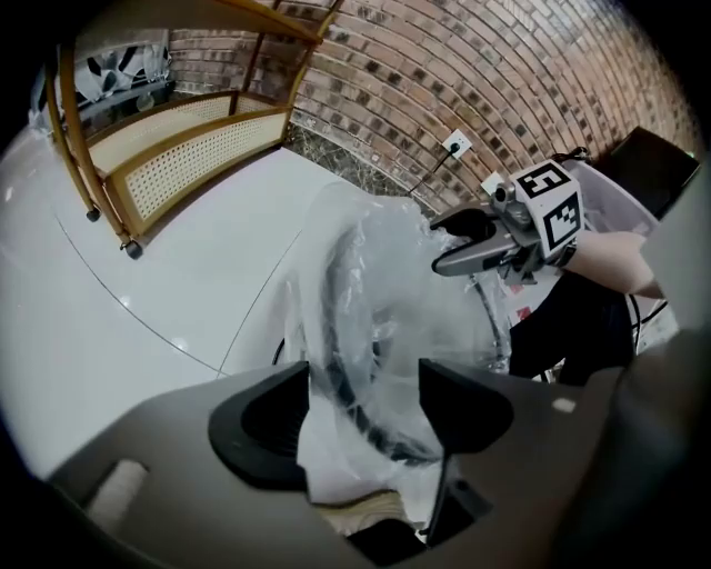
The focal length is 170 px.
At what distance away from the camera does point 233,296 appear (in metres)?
0.284

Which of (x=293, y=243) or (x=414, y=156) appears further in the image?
(x=414, y=156)

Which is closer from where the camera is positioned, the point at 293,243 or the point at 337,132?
the point at 293,243

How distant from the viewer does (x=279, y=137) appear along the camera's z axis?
48.9 cm

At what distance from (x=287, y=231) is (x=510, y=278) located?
477mm

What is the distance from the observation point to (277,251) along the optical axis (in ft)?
1.223

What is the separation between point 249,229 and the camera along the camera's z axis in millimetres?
358

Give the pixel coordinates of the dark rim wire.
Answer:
(332, 323)

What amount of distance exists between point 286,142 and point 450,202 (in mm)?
782

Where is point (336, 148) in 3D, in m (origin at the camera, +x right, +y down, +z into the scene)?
(-0.098, -0.552, 0.576)

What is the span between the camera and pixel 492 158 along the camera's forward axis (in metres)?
0.472

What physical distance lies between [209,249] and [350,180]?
0.619 meters

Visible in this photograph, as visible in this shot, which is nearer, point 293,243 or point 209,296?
point 209,296

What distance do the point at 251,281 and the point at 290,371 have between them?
315mm

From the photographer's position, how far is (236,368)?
9.20 inches

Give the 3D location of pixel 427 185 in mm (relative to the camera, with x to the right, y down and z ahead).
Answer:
(292, -427, 643)

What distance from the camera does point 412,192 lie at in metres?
0.681

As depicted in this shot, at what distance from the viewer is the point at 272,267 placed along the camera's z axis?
35.1 cm
